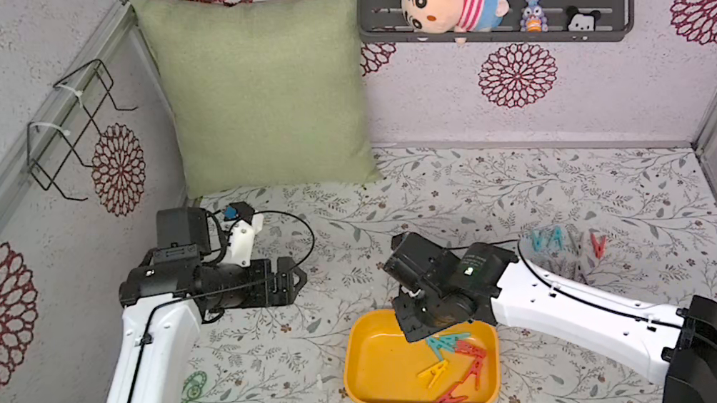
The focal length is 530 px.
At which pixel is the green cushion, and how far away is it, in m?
(297, 66), 0.967 m
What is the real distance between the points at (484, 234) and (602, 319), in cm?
58.9
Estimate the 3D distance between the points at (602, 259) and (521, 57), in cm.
44.9
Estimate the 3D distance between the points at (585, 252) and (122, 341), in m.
0.816
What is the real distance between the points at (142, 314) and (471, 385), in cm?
54.5
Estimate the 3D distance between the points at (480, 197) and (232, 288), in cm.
68.4
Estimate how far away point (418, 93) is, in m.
1.185
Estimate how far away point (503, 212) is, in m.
1.125
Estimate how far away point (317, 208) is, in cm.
113.1
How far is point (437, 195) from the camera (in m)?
1.156
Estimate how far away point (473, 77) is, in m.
1.158
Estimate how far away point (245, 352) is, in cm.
92.5
